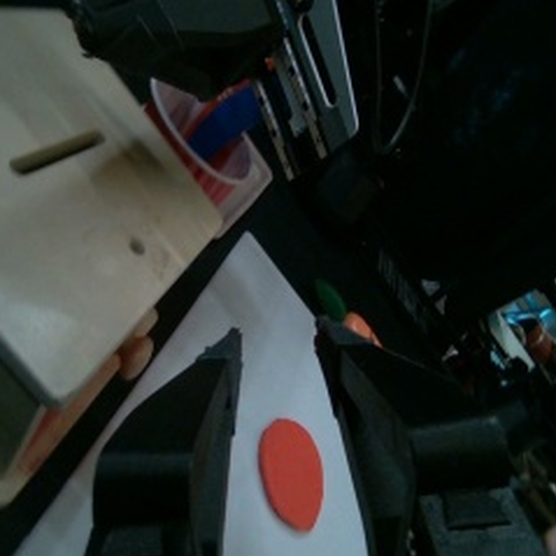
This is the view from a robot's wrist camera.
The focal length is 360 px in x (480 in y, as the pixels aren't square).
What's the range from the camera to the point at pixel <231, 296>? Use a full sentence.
The photo places the point at pixel <231, 296> at a depth of 0.360 meters.
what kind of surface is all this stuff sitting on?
it looks like a dark, almost black surface.
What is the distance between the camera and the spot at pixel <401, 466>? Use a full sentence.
The z-distance from the camera to the spot at pixel <401, 466> is 0.079 meters.
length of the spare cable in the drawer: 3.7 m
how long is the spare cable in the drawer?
the spare cable in the drawer is 3.7 m long.
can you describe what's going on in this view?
a dark gripper reaches over a white sheet or board with a flat reddish-orange oval on it. to the left there's a light wooden piece with a slot in it, next to a clear and red container holding something blue. the rest of the scene is dark, with some clutter off to the right.
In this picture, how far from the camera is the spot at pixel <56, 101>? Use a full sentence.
The range from the camera to the spot at pixel <56, 101> is 0.180 meters.
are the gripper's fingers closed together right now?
no, they're open
